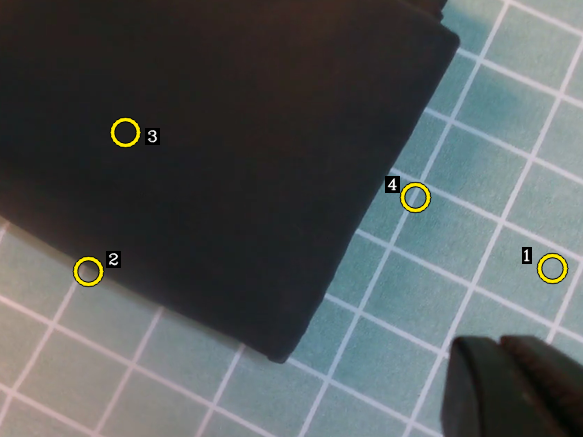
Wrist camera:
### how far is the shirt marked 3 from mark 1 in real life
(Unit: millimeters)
232 mm

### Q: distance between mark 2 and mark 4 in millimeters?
Approximately 180 mm.

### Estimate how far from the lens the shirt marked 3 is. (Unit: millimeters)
Looks like 317 mm.

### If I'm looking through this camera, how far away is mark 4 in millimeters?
Roughly 339 mm.

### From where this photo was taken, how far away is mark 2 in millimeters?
Depth: 337 mm.

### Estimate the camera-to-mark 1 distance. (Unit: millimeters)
Around 334 mm.

